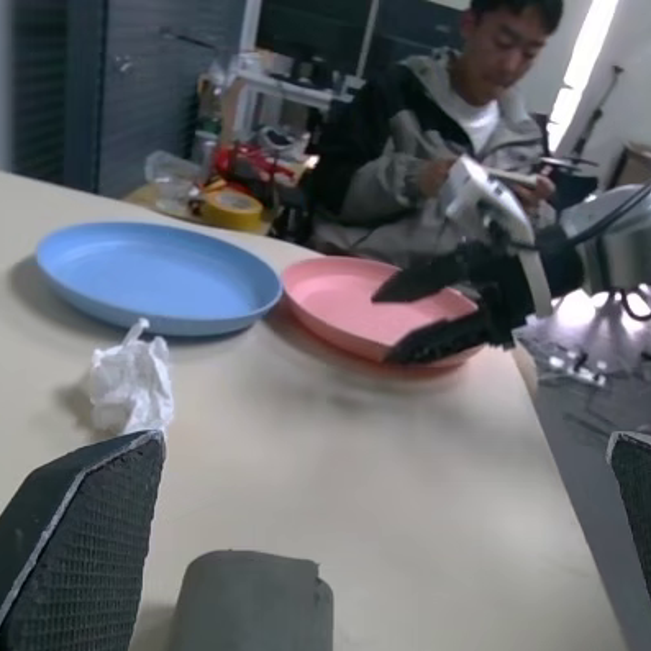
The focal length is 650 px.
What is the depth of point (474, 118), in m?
1.342
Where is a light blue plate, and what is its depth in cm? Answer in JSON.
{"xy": [123, 271], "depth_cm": 53.6}
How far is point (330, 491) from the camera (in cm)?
35.9
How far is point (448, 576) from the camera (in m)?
0.322
